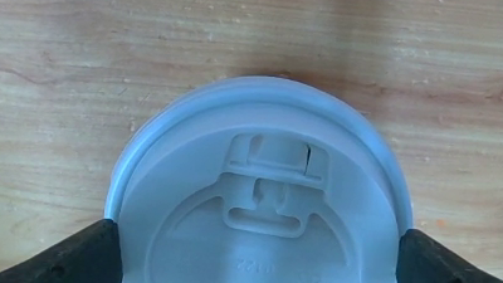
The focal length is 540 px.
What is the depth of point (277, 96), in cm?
14.0
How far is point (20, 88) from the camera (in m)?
0.234
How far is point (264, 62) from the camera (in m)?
0.231
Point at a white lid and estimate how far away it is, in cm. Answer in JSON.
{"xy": [257, 206], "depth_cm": 14.0}
